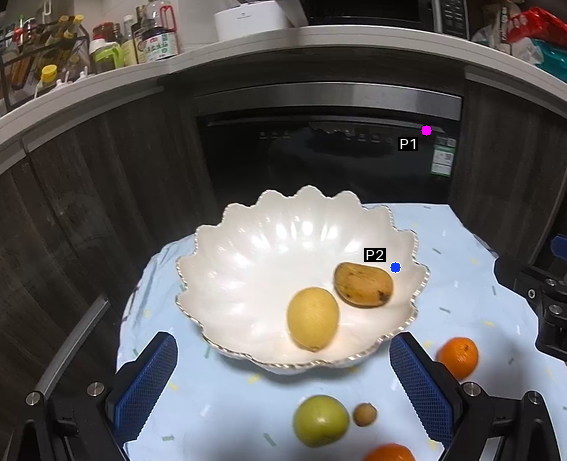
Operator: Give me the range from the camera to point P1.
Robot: 43.2 cm.
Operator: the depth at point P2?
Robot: 29.9 cm.
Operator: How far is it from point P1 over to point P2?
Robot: 31.3 cm.
